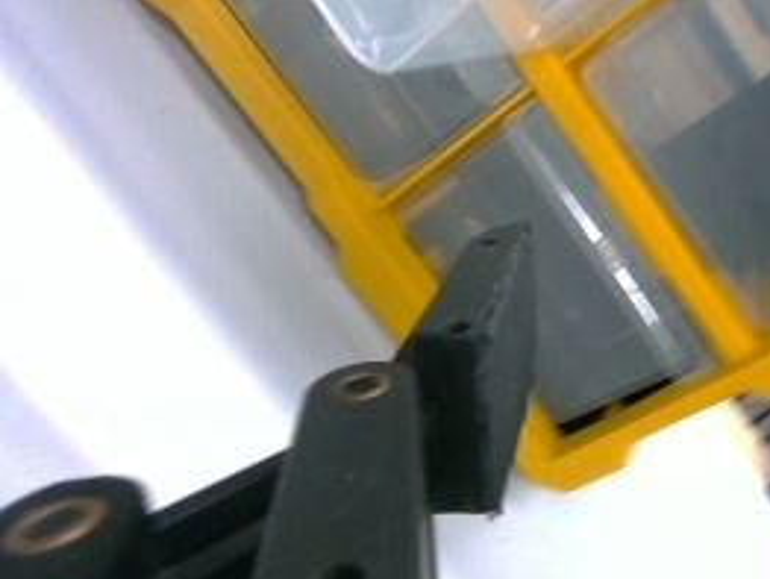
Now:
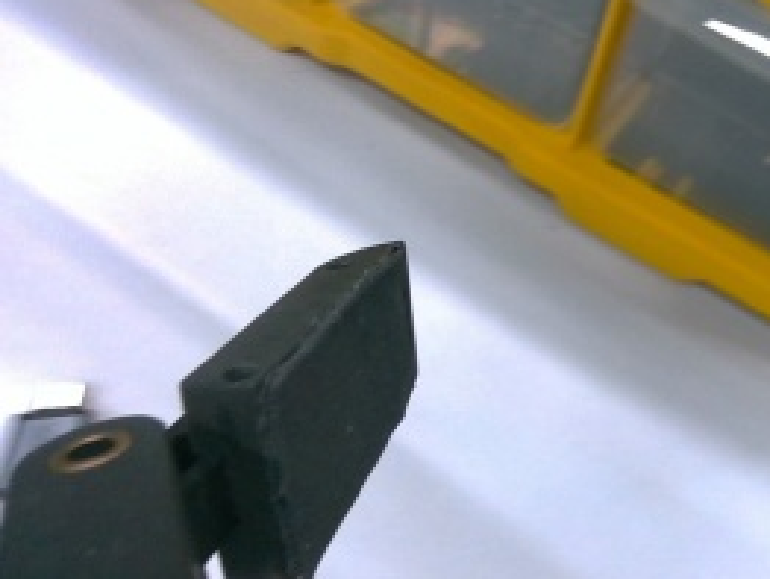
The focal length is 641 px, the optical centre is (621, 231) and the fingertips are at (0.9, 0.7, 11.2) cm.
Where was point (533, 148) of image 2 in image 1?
[340, 194]
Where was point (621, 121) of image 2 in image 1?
[427, 204]
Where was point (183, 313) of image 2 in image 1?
out of view
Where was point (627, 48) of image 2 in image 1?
[471, 156]
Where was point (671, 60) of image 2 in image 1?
[501, 181]
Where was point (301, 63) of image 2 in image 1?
out of view
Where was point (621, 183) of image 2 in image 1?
[407, 259]
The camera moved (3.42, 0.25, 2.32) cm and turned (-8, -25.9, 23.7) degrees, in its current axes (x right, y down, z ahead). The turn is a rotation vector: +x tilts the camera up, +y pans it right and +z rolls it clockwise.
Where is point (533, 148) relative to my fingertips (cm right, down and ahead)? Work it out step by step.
Same point in image 1: (340, 194)
Lens distortion: small
Corrected for the turn = (340, 194) rotated by (8, 25.9, -23.7) degrees = (628, 162)
Shift in x = 628 - 533 = 95 px
Pixels from centre = 628 - 621 = 7 px
Depth = (focal length * move right - pixels from centre * move ahead) / shift = (641 * 3.42 - 7 * 2.32) / 95 = (2192.22 - 16.24) / 95 = 2175.98 / 95 = 22.9 cm
Right of the camera = (x - centre x) * depth / focal length = (533 - 621) * 22.9 / 641 = -3.1 cm
Down from the camera = (y - centre y) * depth / focal length = (148 - 231) * 22.9 / 641 = -3.0 cm
Offset = (right, down, depth) - fingertips = (-3.1, -3.0, 22.9) - (0.9, 0.7, 11.2) = (-4.0, -3.7, 11.7) cm
Would closing now pinch that exact spot? no
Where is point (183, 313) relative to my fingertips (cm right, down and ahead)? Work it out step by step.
Same point in image 1: out of view, so can't triangulate
Depth by eye: about 18.1 cm
Right of the camera = (x - centre x) * depth / focal length = (183 - 621) * 18.1 / 641 = -12.4 cm
Down from the camera = (y - centre y) * depth / focal length = (313 - 231) * 18.1 / 641 = 2.3 cm
Offset = (right, down, depth) - fingertips = (-12.4, 2.3, 18.1) - (0.9, 0.7, 11.2) = (-13.3, 1.6, 6.9) cm
Would closing now pinch that exact spot? no
